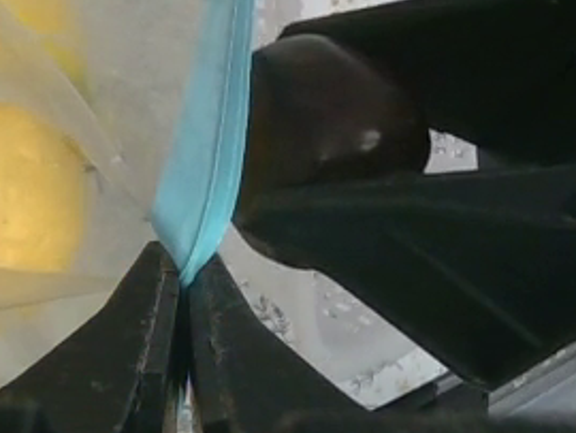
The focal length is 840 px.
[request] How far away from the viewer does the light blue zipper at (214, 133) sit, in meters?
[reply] Approx. 0.145 m
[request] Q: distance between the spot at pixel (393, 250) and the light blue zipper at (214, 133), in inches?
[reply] Approx. 3.2 in
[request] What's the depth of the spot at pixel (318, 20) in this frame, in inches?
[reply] Approx. 10.0 in
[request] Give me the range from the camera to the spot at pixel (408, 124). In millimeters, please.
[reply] Approx. 228 mm
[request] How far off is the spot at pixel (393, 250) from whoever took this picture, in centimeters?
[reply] Approx. 21.4 cm
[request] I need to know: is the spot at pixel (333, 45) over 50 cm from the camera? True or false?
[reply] False
